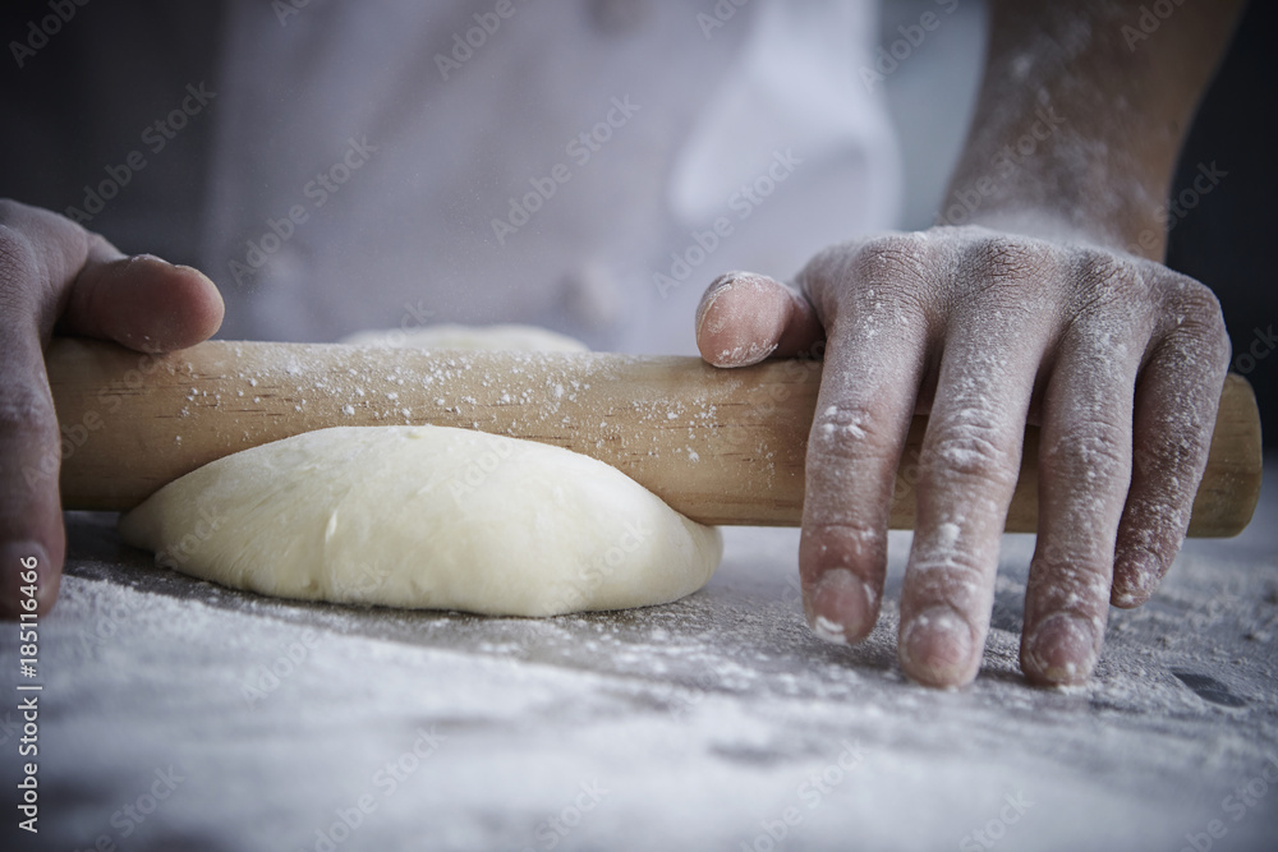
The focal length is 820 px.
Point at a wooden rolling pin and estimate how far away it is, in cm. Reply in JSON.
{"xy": [522, 392], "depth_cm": 25.2}
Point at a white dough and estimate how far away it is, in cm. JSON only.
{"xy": [427, 524], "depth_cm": 22.1}
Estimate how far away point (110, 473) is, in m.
0.25
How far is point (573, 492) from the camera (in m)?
0.23
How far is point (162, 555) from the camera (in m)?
0.24
